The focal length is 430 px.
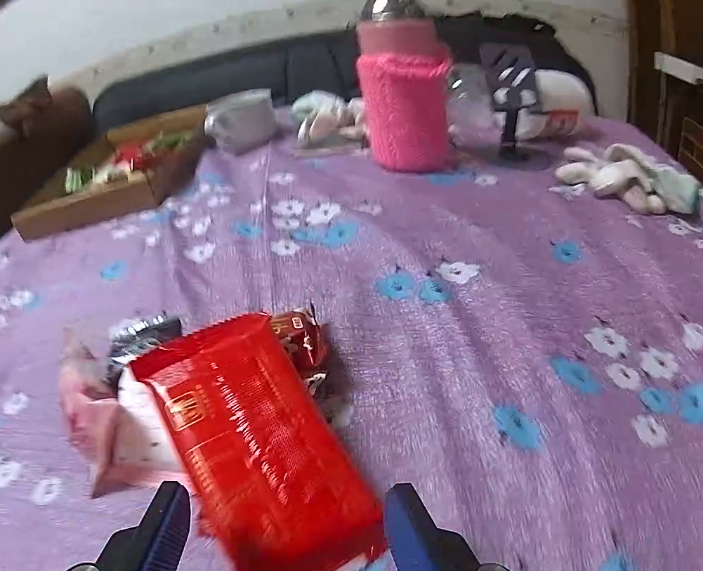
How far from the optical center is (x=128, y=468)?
158mm

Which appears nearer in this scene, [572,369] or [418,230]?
[572,369]

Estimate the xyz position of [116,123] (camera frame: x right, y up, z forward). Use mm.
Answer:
(-851, 671, 1412)

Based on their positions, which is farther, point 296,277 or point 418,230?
point 418,230

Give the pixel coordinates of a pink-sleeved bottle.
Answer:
(401, 100)

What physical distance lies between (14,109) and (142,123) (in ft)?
3.38

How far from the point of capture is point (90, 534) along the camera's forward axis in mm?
136

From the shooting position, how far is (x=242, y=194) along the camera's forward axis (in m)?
0.38

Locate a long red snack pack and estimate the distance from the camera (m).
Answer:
[263,451], 0.135 m

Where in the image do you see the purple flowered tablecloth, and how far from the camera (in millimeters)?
(517, 331), 213 millimeters

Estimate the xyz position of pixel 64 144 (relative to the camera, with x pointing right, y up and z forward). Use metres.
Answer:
(-1.091, 0.635, 1.397)

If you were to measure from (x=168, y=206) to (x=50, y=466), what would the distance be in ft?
0.93

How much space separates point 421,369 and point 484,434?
45mm

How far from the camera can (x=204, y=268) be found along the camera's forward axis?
0.29 meters

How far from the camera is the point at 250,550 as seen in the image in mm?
115

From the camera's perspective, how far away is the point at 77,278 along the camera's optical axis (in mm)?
314

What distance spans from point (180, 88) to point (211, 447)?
1.56 meters

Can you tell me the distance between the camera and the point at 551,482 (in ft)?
0.47

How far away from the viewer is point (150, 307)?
26.2cm

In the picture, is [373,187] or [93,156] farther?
[93,156]
